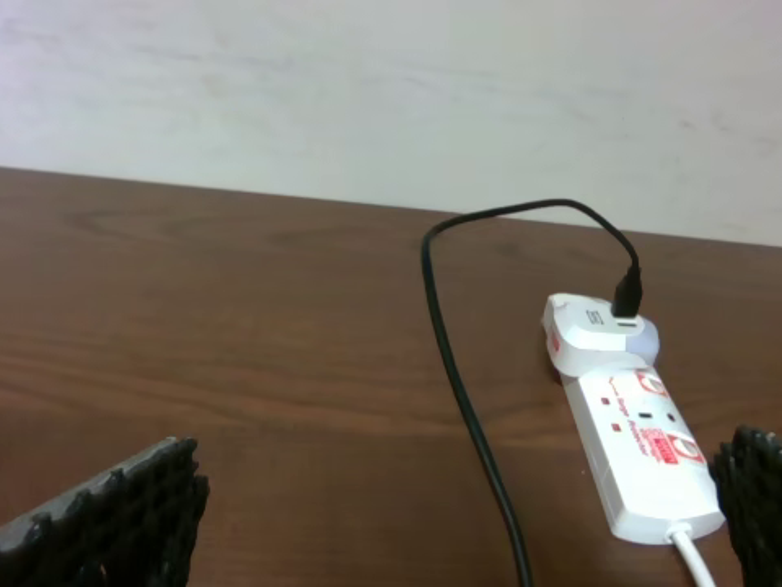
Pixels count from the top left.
fingertips to the strip at 639,441 ... 248 millimeters
